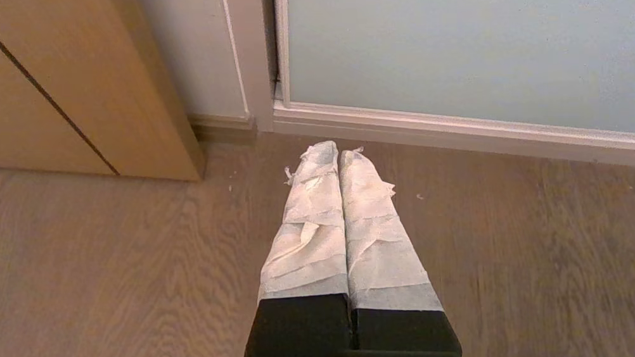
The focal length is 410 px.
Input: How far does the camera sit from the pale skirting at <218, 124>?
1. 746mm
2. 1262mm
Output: 1. 746mm
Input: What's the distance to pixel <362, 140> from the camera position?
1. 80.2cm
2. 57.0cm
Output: 1. 80.2cm
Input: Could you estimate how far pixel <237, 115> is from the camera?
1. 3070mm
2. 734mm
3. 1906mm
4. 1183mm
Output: 2. 734mm
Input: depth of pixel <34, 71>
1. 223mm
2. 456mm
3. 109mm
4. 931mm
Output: 2. 456mm
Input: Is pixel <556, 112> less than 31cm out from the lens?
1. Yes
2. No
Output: 2. No
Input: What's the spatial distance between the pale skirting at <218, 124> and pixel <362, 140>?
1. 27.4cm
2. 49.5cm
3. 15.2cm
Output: 1. 27.4cm
